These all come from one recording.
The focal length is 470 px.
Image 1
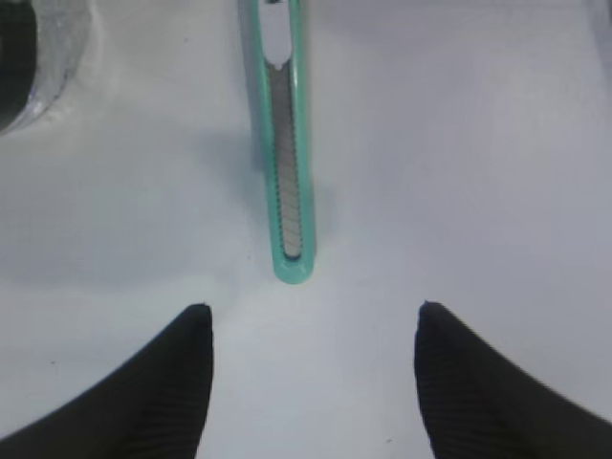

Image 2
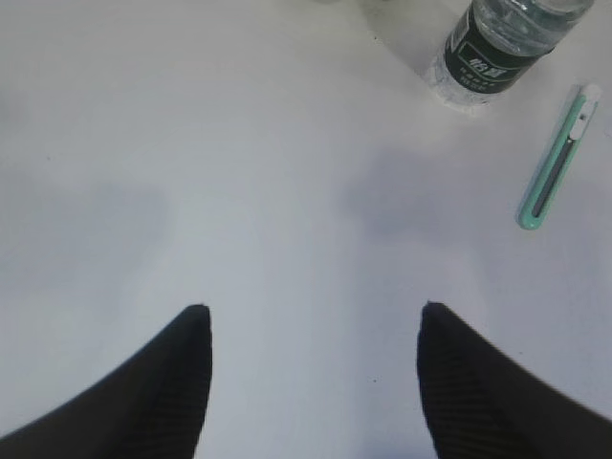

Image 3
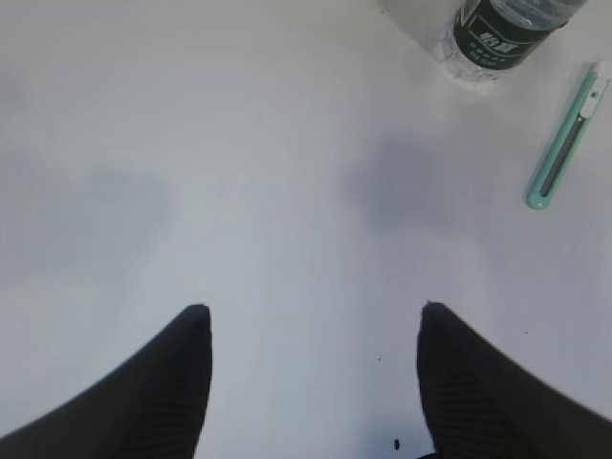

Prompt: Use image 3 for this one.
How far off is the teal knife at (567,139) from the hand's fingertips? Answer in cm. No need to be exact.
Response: I estimate 31 centimetres.

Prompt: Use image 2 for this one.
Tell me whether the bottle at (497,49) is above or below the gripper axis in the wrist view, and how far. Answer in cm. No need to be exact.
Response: Move 6 centimetres up.

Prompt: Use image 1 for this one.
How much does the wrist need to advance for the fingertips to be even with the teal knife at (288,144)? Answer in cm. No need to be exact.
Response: Approx. 5 centimetres.

